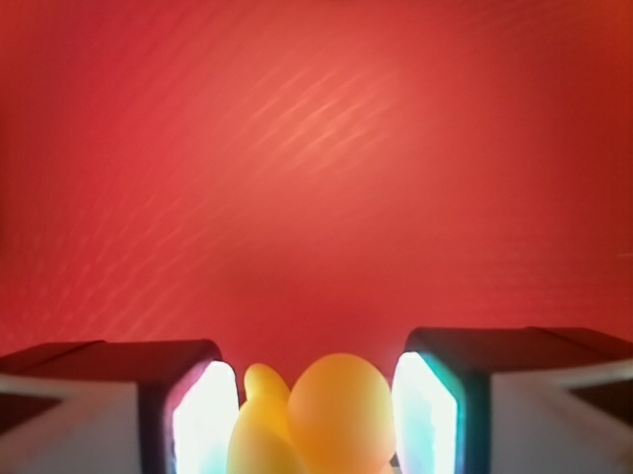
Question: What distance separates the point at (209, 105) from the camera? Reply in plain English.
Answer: That's 14.8cm.

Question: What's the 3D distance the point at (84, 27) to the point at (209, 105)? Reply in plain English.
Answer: My estimate is 7.0cm.

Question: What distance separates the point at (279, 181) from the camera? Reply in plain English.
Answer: Looks like 15.6cm.

